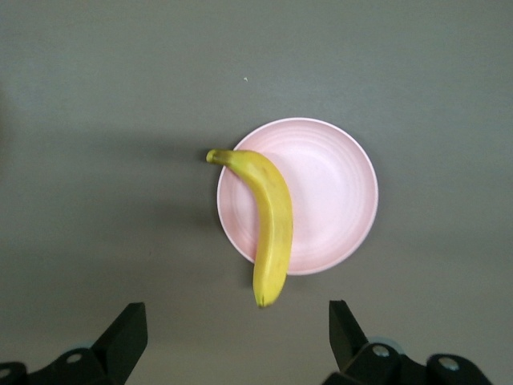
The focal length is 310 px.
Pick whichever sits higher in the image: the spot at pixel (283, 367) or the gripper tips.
the gripper tips
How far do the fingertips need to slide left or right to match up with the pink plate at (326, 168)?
9.8 centimeters to the right
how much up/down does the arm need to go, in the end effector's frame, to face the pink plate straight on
6.4 centimeters up
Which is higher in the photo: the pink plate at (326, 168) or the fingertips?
the pink plate at (326, 168)
